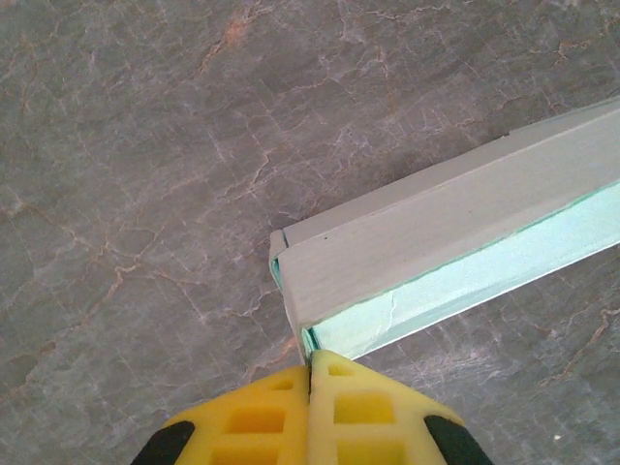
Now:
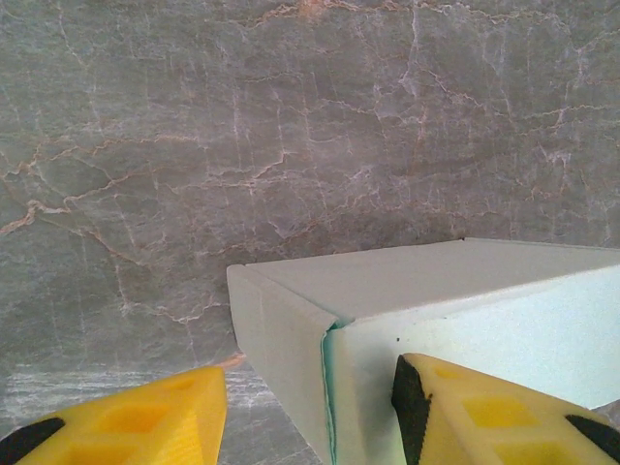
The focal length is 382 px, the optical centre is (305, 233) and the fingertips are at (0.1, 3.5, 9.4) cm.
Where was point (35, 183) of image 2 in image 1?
[113, 255]
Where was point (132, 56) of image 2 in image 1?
[132, 145]
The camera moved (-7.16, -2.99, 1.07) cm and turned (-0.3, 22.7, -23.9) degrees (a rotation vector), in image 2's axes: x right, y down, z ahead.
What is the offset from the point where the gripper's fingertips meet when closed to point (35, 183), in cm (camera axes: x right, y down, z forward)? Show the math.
In image 1: (113, 255)
Lens distortion: small
Corrected for the turn = (113, 255) rotated by (0.3, -22.7, 23.9) degrees = (-123, 113)
Shift in x = -123 − 35 = -158 px
Pixels from centre = -123 − 305 = -428 px
Depth = (focal length × move right − pixels from centre × move ahead) / shift = (382 × (-7.16) − (-428) × 1.07) / (-158) = (-2735.12 − (-457.96)) / (-158) = -2277.16 / (-158) = 14.4 cm
Right of the camera = (x − centre x) × depth / focal length = (35 − 305) × 14.4 / 382 = -10.2 cm
Down from the camera = (y − centre y) × depth / focal length = (183 − 233) × 14.4 / 382 = -1.9 cm
From the fingertips = (right, down, depth) − fingertips = (-10.2, -1.9, 14.4) − (0.1, 3.5, 9.4) = (-10.3, -5.4, 5.0) cm
If I closed now, would that point be between the fingertips? no
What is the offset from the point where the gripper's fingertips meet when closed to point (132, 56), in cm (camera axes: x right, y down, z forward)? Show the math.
In image 1: (132, 145)
Lens distortion: small
Corrected for the turn = (132, 145) rotated by (0.3, -22.7, 23.9) degrees = (-23, -2)
Shift in x = -23 − 132 = -155 px
Pixels from centre = -23 − 305 = -328 px
Depth = (focal length × move right − pixels from centre × move ahead) / shift = (382 × (-7.16) − (-328) × 1.07) / (-155) = (-2735.12 − (-350.96)) / (-155) = -2384.16 / (-155) = 15.4 cm
Right of the camera = (x − centre x) × depth / focal length = (132 − 305) × 15.4 / 382 = -7.0 cm
Down from the camera = (y − centre y) × depth / focal length = (56 − 233) × 15.4 / 382 = -7.1 cm
From the fingertips = (right, down, depth) − fingertips = (-7.0, -7.1, 15.4) − (0.1, 3.5, 9.4) = (-7.1, -10.6, 6.0) cm
If I closed now, would that point be between the fingertips? no
